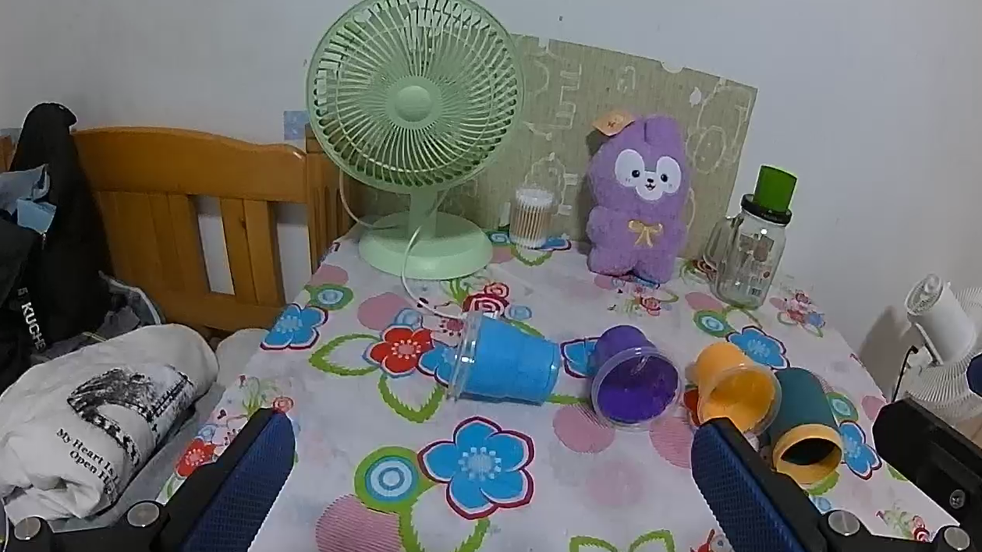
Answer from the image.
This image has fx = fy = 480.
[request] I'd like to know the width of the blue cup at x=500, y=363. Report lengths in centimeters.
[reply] 8.4
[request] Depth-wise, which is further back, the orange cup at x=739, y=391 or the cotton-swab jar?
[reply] cotton-swab jar
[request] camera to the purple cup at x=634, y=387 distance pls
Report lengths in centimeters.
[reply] 40.7
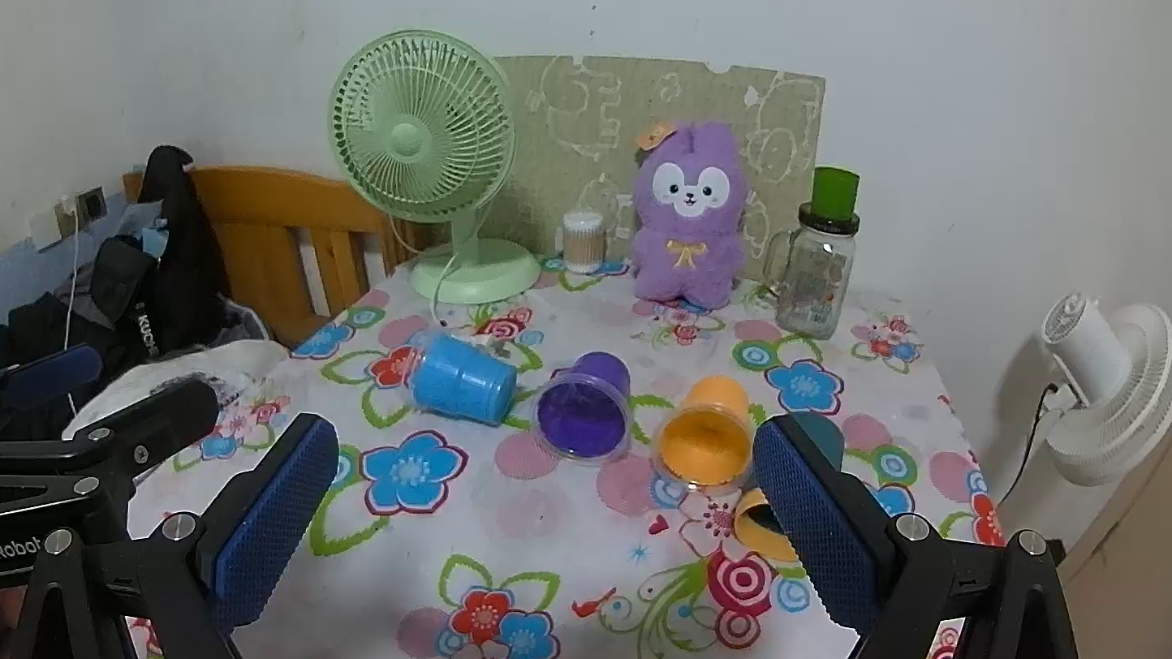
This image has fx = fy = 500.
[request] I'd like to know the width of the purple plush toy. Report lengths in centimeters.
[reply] 12.6
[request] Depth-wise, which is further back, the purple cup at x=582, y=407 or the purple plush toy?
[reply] purple plush toy
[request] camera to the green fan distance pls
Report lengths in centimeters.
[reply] 47.8
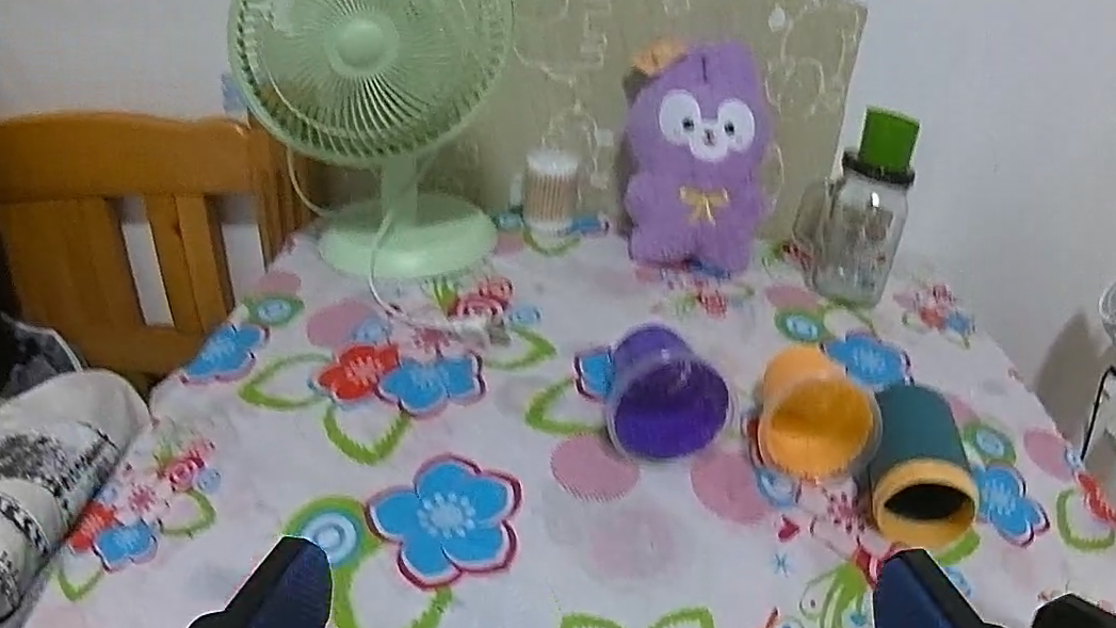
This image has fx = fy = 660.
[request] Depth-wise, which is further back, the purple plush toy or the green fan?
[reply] purple plush toy
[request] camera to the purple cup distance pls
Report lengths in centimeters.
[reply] 42.3
